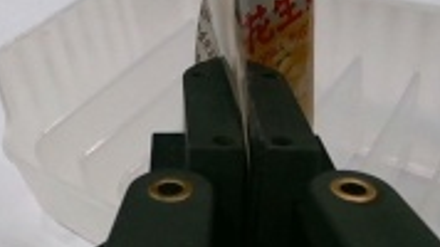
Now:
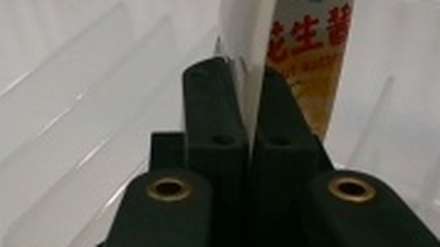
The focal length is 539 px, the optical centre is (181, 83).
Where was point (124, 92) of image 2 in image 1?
hidden
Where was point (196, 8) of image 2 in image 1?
hidden
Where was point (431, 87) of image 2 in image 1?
out of view
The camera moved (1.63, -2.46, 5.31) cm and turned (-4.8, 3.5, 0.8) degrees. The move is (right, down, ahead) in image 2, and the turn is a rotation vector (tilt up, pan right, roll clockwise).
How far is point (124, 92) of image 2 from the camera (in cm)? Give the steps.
Match in image 1: hidden, so can't triangulate
Estimated depth: about 22.9 cm
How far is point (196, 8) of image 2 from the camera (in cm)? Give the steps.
Match in image 1: hidden, so can't triangulate
Estimated depth: about 23.9 cm
